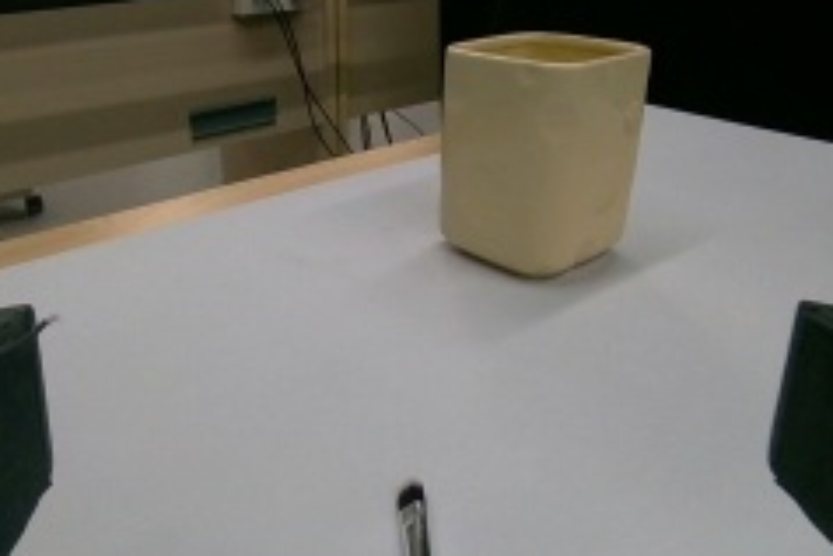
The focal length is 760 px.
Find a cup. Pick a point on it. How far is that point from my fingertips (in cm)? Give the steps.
Where the fingertips would meet: at (391, 337), depth: about 11.4 cm
Cup: at (544, 89), depth: about 34.4 cm
Ahead = object depth - fingertip depth = 34.4 - 11.4 = 23.0 cm
Right of the fingertips: about 8.9 cm
Down from the fingertips: about -9.7 cm
Distance = sqrt(ahead^2 + right^2 + down^2) = sqrt(23.0^2 + 8.9^2 + (-9.7)^2) = 26.5 cm
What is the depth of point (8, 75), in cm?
136.8
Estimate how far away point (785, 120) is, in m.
1.063
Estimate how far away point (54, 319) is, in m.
0.368
